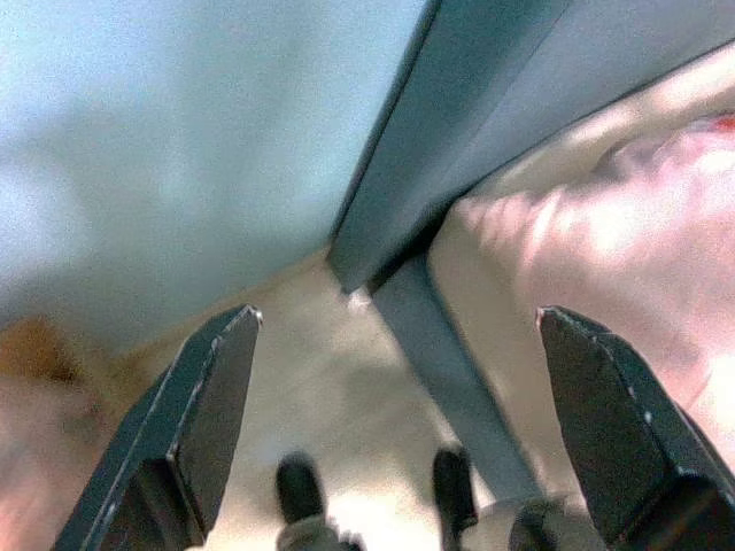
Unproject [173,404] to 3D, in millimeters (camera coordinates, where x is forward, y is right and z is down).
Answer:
(73, -31, 21)

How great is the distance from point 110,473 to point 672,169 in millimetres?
491

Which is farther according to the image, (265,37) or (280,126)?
(280,126)

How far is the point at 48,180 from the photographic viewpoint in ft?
1.122

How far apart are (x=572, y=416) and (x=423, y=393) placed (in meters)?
0.764

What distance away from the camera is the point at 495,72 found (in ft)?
1.226

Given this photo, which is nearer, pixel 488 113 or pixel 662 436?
pixel 662 436

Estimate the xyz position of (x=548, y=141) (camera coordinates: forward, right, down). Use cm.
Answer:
(57.5, 21.7, -16.3)

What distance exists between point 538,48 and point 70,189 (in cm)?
38.2

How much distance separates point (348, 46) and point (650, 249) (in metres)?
0.312

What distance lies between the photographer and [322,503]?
705mm

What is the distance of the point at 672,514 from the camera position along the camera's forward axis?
2.66 inches

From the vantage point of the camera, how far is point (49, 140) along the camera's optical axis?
310 mm

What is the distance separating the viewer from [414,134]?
48.2 centimetres

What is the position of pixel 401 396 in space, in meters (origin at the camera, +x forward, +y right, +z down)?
(0.824, 0.051, 0.217)

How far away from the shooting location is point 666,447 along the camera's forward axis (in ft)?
0.222

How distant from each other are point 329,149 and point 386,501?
1.852 ft

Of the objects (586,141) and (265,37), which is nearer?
(265,37)

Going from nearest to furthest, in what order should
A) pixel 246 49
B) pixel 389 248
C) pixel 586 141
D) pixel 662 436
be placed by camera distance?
pixel 662 436 < pixel 246 49 < pixel 586 141 < pixel 389 248

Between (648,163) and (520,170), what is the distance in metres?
0.141

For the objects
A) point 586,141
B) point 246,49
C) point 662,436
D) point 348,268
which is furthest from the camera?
point 348,268

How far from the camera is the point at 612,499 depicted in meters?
0.079

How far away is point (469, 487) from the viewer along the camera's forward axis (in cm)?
76.6
